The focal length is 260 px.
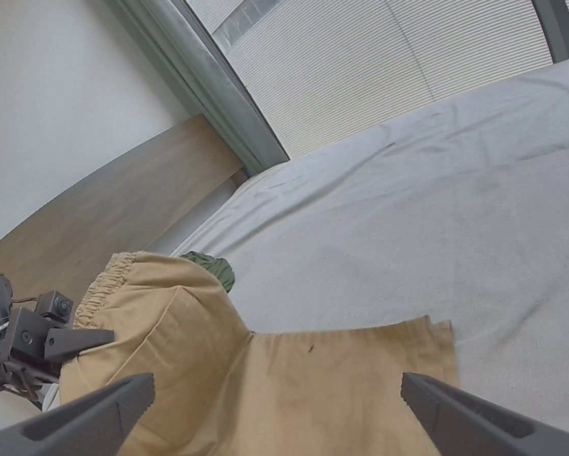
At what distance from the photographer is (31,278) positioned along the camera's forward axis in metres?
0.69

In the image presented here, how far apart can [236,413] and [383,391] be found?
157 millimetres

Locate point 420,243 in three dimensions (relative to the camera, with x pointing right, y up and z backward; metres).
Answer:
(0.181, -0.019, -0.330)

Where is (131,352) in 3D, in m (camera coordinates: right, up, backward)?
(-0.122, -0.097, -0.178)

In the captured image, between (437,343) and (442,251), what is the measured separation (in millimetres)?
136

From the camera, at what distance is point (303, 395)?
239 millimetres

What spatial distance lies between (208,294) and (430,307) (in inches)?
8.86

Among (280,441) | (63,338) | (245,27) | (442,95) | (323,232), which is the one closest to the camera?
(63,338)

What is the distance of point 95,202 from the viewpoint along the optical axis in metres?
0.92

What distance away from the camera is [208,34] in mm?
1248

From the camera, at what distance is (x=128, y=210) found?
1014mm

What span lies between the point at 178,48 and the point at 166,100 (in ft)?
0.96

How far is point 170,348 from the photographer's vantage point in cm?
20.3

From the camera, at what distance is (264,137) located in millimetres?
1368

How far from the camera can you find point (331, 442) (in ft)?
0.60

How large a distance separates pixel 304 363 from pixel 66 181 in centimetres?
116.6

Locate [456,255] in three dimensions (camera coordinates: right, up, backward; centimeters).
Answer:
(20.0, -3.0, -27.7)

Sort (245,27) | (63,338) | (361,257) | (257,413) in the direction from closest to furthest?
(63,338) < (257,413) < (361,257) < (245,27)

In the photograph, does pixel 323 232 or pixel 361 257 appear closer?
pixel 361 257

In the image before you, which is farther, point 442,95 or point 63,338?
point 442,95

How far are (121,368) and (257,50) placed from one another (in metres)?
1.46

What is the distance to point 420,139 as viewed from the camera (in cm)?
62.8

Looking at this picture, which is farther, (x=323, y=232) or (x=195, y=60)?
(x=195, y=60)
